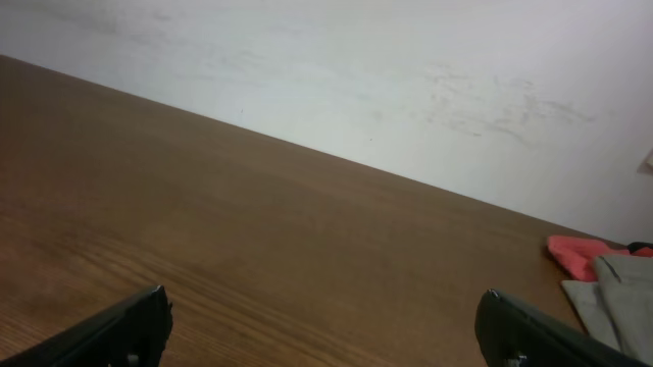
> Tell me the distance from the camera to pixel (84, 154). Measure in inches. Reply in plain English.
18.6 inches.
> What is the distance between the camera and pixel (489, 182) in inches? Reply in plain English.
The depth is 23.2 inches.
> How much is the distance from pixel (558, 225) to pixel (84, 154) in inches? Reply in plain English.
~30.6 inches
